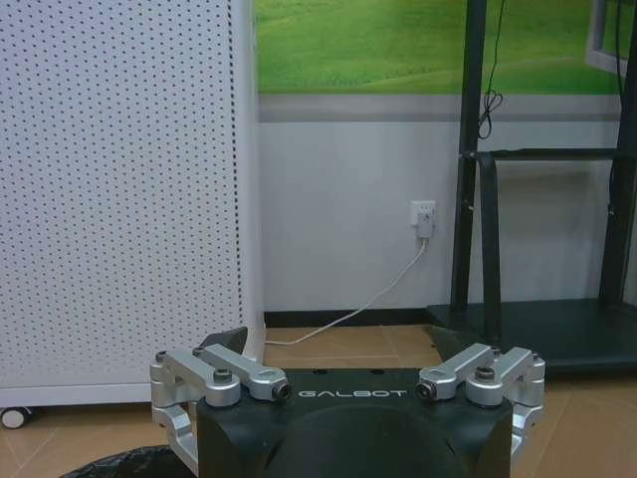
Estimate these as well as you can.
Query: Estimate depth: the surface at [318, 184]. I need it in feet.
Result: Looks like 4.2 ft.
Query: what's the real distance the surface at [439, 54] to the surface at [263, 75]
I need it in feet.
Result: I get 1.8 ft.
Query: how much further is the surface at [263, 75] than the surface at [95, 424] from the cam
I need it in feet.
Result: The gap is 1.1 ft.
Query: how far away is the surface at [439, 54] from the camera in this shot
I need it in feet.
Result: Somewhere near 4.0 ft.
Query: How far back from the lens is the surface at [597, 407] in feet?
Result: That's 2.9 ft.
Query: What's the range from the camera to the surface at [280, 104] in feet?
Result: It's about 4.0 ft away.
